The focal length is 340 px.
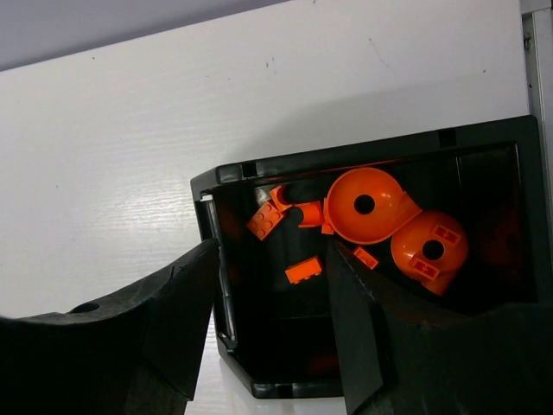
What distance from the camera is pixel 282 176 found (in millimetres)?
163

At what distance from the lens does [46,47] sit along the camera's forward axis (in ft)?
0.842

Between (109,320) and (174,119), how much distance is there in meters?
0.212

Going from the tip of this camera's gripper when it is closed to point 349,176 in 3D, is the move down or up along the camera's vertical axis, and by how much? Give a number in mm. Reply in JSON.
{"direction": "up", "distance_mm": 37}

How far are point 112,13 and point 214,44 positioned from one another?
73 millimetres

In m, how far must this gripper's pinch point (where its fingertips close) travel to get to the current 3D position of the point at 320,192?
0.092

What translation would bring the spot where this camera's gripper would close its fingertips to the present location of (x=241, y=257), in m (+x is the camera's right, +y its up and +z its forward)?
(-0.022, -0.016, 0.075)

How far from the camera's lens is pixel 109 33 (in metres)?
0.250

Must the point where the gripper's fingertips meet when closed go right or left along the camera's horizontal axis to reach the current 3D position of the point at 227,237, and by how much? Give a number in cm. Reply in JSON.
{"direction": "left", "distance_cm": 3.0}

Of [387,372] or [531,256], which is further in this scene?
[531,256]

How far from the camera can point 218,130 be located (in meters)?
0.245

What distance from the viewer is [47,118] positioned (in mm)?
274

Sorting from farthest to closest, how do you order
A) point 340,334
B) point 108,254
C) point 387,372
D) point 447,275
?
point 108,254
point 447,275
point 340,334
point 387,372

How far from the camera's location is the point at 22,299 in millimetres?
294

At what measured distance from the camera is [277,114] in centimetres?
23.6

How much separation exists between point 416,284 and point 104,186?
0.244m

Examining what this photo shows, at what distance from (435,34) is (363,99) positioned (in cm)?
5.9

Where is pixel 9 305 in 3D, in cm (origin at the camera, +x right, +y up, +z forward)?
(-24.3, -8.8, 29.7)

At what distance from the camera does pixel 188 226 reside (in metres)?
0.256

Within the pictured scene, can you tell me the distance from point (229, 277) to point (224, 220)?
0.035m

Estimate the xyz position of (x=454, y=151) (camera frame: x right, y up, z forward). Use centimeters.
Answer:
(7.8, 2.5, 15.4)

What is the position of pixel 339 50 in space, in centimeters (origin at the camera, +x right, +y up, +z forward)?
(3.7, 10.3, 22.4)

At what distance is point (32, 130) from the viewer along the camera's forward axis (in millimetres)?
278

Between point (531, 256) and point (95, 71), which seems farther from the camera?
point (95, 71)

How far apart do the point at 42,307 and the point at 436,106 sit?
0.349 metres

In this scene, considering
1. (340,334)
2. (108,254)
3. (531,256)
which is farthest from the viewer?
(108,254)

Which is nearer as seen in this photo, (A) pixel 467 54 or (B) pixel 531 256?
(B) pixel 531 256
